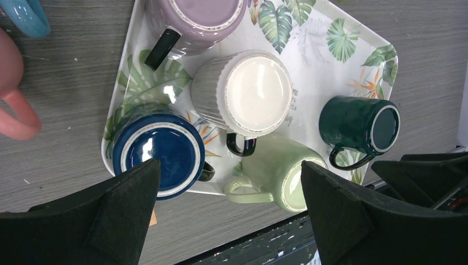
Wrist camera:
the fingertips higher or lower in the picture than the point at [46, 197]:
higher
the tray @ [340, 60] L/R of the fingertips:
right
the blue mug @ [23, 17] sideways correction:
13.9 centimetres to the left
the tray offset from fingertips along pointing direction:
26.2 centimetres
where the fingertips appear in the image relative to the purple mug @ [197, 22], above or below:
below
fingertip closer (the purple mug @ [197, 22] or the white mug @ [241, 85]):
the white mug
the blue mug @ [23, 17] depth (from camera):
15.9 centimetres
